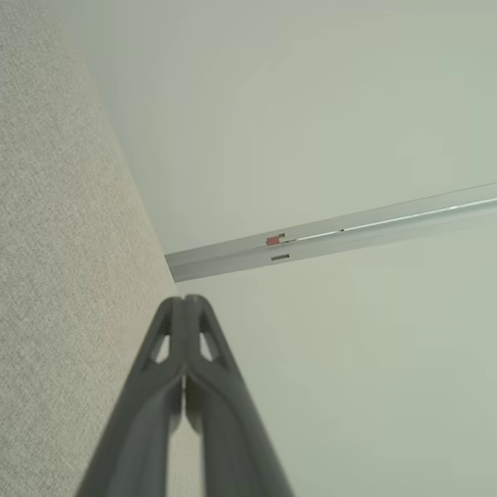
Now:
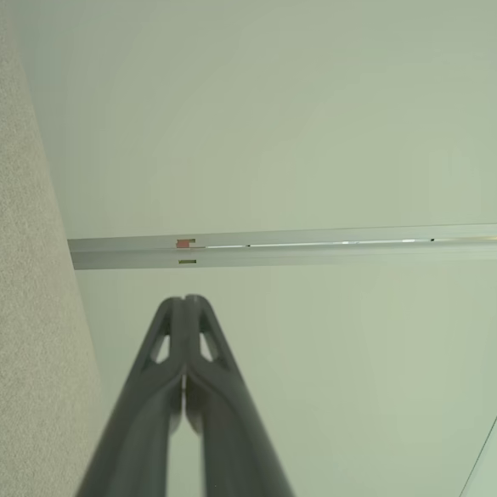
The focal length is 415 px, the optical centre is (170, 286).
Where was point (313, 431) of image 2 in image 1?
[448, 417]
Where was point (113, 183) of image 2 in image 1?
[197, 194]
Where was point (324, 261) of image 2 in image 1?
[431, 231]
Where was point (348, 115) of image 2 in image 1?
[431, 73]
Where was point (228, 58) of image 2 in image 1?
[291, 47]
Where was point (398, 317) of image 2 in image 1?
out of view
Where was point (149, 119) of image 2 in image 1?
[222, 125]
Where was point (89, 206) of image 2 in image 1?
[177, 219]
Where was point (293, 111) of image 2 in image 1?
[369, 83]
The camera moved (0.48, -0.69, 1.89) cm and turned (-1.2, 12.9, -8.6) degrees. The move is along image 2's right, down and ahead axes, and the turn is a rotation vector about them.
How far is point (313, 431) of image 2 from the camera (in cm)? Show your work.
Match in image 1: (448, 417)
Lens distortion: too large to triangulate
Depth ≈ 96.3 cm
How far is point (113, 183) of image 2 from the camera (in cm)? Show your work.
Match in image 1: (197, 194)
Lens distortion: small
Corrected for the turn = (197, 194) rotated by (1.2, -12.9, 8.6) degrees = (118, 182)
Disparity in x = 118 - 113 = 5 px, too small to triangulate
Depth ≈ 71.8 cm
